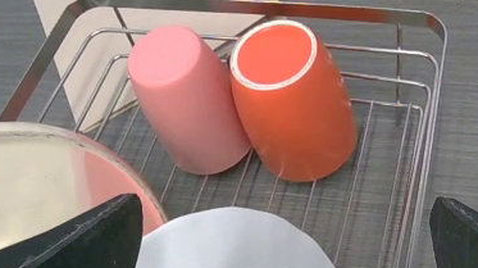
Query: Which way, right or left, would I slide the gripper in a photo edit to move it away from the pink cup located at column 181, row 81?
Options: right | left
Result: right
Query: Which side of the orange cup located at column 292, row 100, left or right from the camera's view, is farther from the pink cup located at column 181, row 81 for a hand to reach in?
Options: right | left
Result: right
